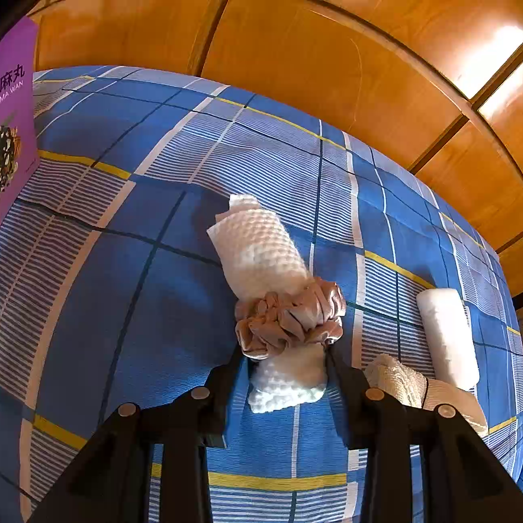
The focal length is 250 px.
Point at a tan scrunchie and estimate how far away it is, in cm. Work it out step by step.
Location: (276, 322)
Edge pixels: (236, 337), (345, 303)
Span in pixels = √((345 − 236)² + (337 − 303)²) = 114 px
Physical span ≈ 4.9 cm
Distance = focal length × physical span / span in pixels = 250 × 4.9 / 114 = 10.7 cm
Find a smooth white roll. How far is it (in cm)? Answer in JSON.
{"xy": [448, 333], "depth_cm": 16.9}
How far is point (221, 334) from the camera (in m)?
0.116
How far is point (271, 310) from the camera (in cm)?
10.1
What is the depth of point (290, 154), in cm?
21.1
